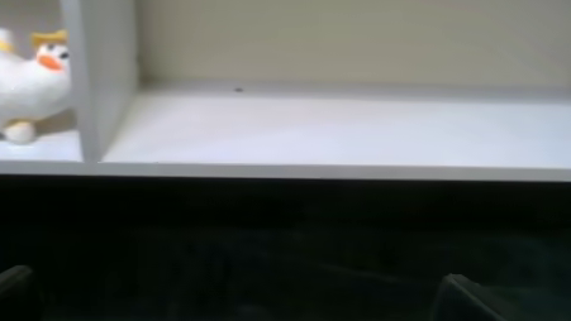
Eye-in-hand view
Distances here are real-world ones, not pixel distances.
Going straight from pixel (87, 277) to pixel (161, 259) covers 0.060 m.
Looking through the camera, pixel (569, 144) is about 0.406 m away.
Pixel (24, 34) appears at a camera distance of 0.399 m.
The estimated depth of pixel (87, 277) from the camera is 0.320 m.
